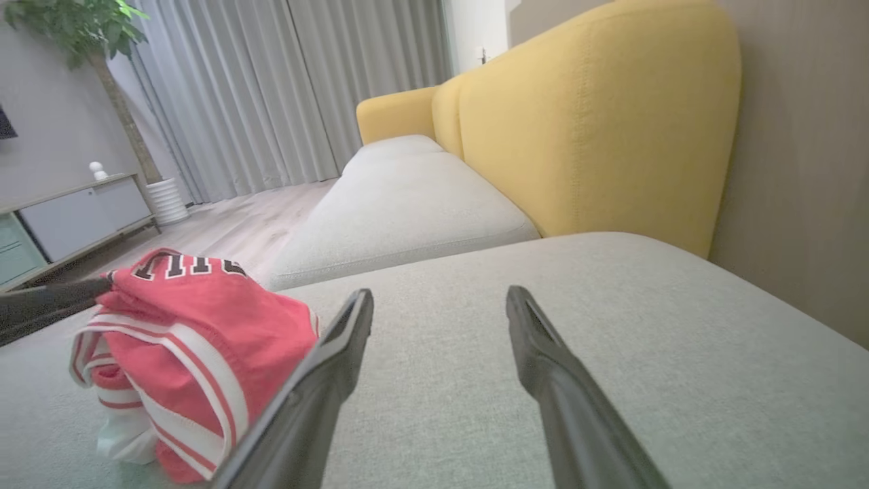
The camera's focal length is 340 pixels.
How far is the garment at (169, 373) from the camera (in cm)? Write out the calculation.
Real size ~ 15.0 cm
Edge pixels: (118, 459), (236, 263)
Size in the image = sqrt((236 - 118)**2 + (459 - 263)**2) = 229 px
Distance from the camera = focal length * real size / size in the image = 340 * 15.0 / 229 = 22.3 cm
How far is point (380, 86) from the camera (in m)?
3.323
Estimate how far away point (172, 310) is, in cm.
20.3
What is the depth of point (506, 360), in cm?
26.8
